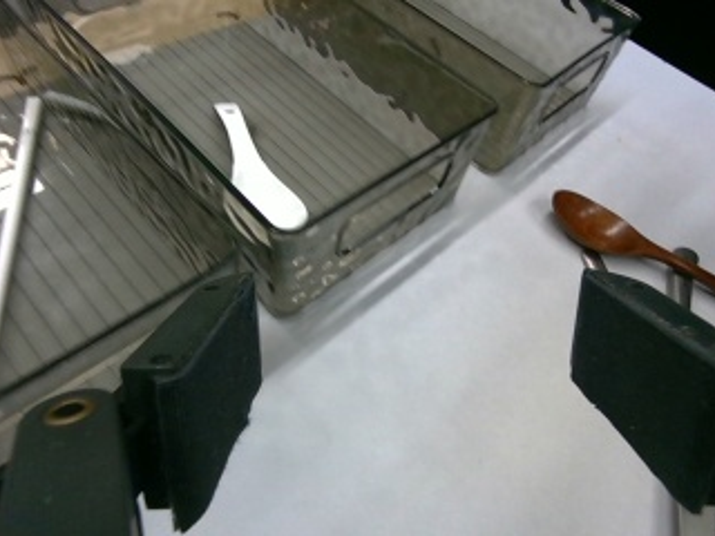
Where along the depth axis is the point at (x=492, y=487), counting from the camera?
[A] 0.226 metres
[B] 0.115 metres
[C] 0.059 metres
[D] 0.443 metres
[A]
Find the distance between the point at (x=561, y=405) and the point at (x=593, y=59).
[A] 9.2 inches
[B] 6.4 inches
[A]
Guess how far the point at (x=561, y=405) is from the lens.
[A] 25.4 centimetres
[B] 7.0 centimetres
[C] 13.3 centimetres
[A]
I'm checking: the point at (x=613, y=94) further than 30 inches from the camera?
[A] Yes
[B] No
[B]
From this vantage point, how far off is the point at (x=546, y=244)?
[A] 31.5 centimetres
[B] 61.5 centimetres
[A]
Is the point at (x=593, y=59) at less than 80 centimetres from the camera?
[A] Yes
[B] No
[A]
